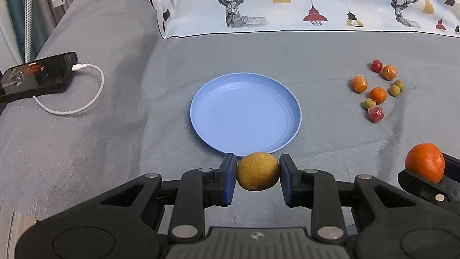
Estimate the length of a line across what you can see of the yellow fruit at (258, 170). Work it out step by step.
Actual size ≈ 2.1 cm
Edges: (258, 152), (258, 191)
Size in pixels = 191 − 152 = 39 px
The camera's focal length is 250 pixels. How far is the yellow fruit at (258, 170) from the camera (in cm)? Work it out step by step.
Distance = focal length × actual size / size in pixels = 250 × 2.1 / 39 = 13.5 cm
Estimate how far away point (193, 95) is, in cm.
48.8
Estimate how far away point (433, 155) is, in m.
0.160
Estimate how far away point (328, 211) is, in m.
0.070
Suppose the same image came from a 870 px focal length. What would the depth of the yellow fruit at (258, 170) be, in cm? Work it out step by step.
Distance = focal length × actual size / size in pixels = 870 × 2.1 / 39 = 46.8 cm
